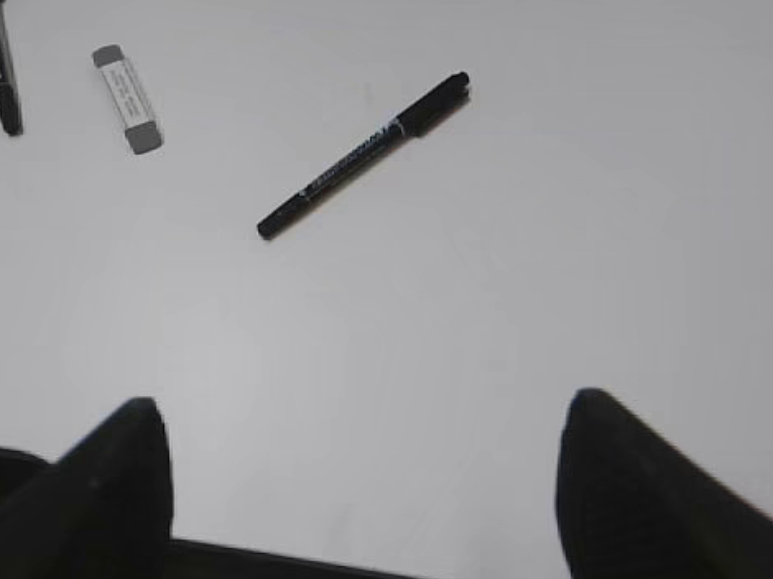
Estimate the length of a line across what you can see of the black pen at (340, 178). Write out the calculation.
Actual size ≈ 13.6 cm
Edges: (260, 238), (470, 81)
Size in the image = sqrt((470 - 260)^2 + (238 - 81)^2) = 262 px
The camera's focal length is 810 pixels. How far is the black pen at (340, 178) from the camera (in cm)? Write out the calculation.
Depth = focal length * actual size / size in the image = 810 * 13.6 / 262 = 42.0 cm
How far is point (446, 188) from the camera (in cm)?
39.3
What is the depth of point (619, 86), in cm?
42.3
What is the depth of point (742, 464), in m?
0.331
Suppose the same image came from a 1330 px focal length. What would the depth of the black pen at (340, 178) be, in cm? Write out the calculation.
Depth = focal length * actual size / size in the image = 1330 * 13.6 / 262 = 69.0 cm
